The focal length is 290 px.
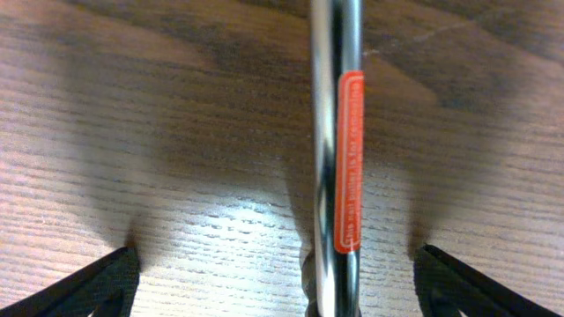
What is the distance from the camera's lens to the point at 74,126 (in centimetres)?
8.0

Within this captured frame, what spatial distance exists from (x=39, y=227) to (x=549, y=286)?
0.604 ft

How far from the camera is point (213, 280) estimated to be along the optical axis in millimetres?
105

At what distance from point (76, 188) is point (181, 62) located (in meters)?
0.054

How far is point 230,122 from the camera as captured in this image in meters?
0.080

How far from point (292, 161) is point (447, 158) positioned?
4.6 cm

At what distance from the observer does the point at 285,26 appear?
7.0 cm

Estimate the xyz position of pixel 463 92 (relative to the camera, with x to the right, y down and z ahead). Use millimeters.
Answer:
(49, -18, 77)

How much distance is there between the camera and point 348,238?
63 millimetres

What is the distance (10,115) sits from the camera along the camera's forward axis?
0.257ft

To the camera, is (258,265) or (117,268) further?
(258,265)

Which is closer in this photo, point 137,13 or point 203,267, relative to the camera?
point 137,13

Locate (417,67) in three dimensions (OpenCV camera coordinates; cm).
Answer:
(3.5, -2.4, 7.4)

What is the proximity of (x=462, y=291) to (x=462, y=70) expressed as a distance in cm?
5.8

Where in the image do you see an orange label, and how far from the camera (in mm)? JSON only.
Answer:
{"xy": [339, 158], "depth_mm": 59}

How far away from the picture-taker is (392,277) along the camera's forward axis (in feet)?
0.345

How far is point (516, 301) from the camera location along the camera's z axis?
0.062 metres
